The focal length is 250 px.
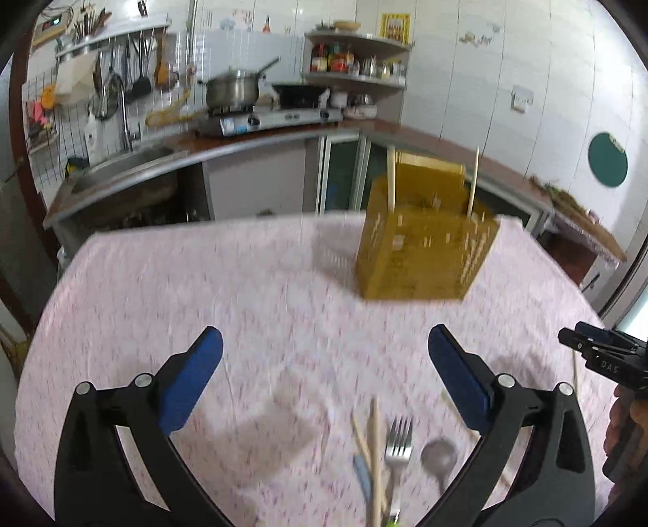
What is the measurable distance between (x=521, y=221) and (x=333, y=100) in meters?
1.498

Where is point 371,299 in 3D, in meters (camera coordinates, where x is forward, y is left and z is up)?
(0.306, -0.060, -0.051)

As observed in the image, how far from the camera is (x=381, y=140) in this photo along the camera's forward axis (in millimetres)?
1250

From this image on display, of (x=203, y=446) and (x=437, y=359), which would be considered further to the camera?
(x=203, y=446)

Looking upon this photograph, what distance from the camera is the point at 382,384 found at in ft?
0.731

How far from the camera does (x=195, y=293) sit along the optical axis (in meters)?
0.286

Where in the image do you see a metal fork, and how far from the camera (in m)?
(399, 446), 0.172 m

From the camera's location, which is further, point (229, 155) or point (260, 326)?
point (229, 155)

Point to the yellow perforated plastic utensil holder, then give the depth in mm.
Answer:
(425, 251), 261 mm

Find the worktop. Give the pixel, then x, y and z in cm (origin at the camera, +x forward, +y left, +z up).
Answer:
(202, 283), at (29.9, 15.9, -3.3)

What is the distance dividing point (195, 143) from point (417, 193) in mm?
930

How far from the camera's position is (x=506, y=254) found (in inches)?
16.60

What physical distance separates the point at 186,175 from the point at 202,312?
78.8 centimetres

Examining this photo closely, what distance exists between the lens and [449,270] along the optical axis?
0.281m

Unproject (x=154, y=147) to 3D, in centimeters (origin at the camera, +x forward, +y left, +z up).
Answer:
(84.0, 74.5, 49.0)

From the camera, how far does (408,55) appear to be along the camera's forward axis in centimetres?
129.5

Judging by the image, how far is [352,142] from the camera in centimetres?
131.2

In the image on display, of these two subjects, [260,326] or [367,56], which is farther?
[367,56]

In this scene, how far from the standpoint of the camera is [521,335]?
0.267m

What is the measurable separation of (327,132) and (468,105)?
1.035m

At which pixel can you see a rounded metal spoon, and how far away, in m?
(438,455), 0.160 m
